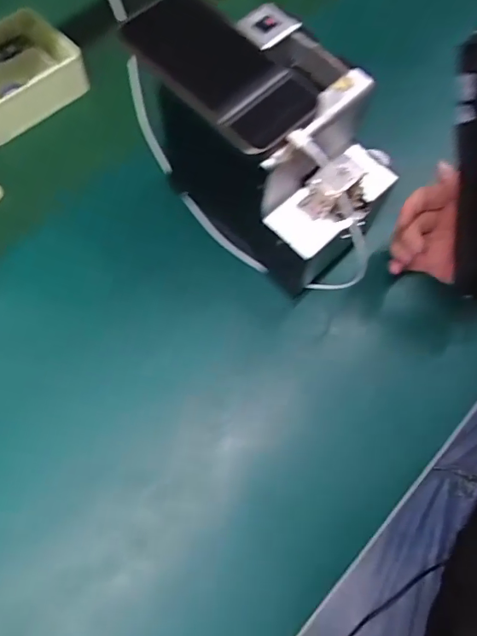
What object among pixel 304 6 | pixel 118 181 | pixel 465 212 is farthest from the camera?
pixel 304 6

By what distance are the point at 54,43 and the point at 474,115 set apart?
47.0 cm

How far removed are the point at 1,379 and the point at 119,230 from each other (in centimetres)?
20.6

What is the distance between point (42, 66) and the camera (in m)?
0.558

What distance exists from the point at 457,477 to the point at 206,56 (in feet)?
1.624

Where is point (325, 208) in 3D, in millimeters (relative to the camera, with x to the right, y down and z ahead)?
(75, -94, 417)

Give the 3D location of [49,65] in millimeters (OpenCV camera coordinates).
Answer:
(-216, -288, 561)

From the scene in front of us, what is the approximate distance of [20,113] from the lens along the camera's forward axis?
542 mm

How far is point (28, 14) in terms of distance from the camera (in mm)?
551

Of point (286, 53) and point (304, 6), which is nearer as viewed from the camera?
point (286, 53)

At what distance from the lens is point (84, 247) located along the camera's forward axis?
1.849 feet

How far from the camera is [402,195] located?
3.070 ft

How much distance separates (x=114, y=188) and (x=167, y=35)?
211 mm

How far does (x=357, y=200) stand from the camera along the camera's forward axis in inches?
16.71

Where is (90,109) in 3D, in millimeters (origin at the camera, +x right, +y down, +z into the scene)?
(-180, -254, 596)

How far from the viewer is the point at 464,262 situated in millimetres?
434

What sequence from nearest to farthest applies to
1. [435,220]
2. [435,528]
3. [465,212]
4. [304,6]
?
[465,212] → [435,220] → [435,528] → [304,6]

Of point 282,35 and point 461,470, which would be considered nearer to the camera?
point 282,35

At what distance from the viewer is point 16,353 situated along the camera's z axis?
1.592 ft

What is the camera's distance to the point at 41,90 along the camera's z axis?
53.6 centimetres

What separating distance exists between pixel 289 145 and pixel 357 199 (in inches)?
3.73

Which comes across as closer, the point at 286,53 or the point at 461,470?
the point at 286,53

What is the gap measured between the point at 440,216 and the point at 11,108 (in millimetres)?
465
